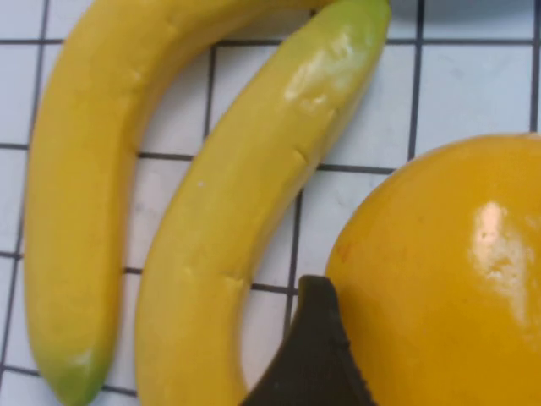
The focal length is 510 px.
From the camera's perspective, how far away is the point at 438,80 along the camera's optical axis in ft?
0.589

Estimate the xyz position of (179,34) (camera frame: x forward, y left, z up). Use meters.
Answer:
(0.180, 0.031, 0.062)

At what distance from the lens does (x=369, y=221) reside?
11.5cm

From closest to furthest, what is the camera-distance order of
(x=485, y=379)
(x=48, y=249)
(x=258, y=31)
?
(x=485, y=379) → (x=48, y=249) → (x=258, y=31)

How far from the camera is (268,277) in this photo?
0.189 m

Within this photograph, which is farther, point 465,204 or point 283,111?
point 283,111

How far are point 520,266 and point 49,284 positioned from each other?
0.476 ft

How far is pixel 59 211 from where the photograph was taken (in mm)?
175

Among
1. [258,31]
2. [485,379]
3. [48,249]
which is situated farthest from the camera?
[258,31]

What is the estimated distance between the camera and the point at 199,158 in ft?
0.529

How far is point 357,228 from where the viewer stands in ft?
0.387

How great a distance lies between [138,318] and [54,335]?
3.5 centimetres

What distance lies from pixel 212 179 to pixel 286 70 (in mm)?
41

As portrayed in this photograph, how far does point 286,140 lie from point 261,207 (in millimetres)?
22

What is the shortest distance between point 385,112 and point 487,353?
108 mm

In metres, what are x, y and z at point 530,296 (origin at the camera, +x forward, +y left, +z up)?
(0.095, -0.049, -0.016)

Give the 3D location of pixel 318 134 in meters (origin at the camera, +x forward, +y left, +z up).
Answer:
(0.159, -0.016, 0.024)

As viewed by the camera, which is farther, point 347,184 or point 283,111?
point 347,184

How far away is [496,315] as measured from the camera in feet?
0.312

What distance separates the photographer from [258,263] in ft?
0.554

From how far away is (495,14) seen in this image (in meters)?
0.176

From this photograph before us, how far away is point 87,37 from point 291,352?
145 millimetres

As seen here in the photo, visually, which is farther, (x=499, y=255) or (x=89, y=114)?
(x=89, y=114)
